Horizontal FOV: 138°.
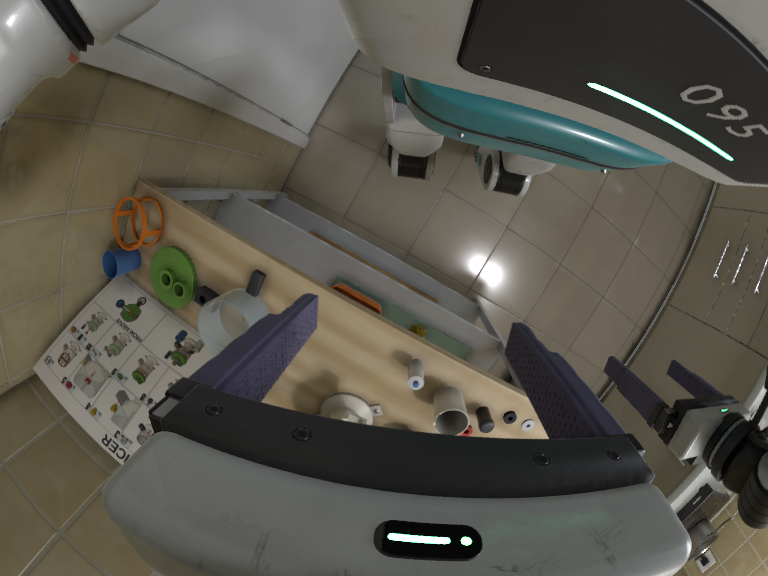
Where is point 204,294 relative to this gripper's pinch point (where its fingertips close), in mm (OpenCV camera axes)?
(-339, -13, 299)

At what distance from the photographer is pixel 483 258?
127.8 cm

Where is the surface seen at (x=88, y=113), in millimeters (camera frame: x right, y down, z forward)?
(-473, -279, 295)

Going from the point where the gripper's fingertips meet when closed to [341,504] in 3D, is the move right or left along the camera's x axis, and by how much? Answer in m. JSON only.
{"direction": "left", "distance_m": 0.028}

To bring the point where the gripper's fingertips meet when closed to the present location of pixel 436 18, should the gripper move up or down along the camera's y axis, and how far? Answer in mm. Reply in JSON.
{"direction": "up", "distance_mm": 117}

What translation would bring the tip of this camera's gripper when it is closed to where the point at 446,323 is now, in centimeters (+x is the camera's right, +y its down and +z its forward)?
(15.6, 7.5, 67.6)

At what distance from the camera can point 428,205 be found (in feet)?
4.09

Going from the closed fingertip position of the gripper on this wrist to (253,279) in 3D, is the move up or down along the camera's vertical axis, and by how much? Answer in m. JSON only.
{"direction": "up", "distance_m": 0.039}

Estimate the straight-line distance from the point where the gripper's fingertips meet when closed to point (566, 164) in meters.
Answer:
0.25

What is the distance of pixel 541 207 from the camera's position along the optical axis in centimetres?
119.8

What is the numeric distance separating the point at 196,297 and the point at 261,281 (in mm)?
140

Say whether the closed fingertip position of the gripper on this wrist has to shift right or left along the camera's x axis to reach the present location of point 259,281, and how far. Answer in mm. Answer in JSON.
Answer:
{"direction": "left", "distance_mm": 225}

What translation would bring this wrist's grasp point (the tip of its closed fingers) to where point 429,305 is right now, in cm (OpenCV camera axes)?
(10.6, 2.4, 66.7)

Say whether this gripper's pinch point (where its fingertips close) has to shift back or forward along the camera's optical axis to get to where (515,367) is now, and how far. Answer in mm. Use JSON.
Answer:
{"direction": "back", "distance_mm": 27}

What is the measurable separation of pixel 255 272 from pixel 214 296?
101mm

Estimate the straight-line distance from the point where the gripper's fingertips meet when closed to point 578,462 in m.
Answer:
0.15

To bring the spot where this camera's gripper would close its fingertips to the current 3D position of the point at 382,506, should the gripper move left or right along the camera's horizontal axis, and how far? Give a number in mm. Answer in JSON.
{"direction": "left", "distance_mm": 20}

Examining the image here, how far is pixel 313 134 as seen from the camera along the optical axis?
1209 mm

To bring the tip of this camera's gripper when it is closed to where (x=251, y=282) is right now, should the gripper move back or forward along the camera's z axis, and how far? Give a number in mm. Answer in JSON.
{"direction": "forward", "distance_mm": 295}
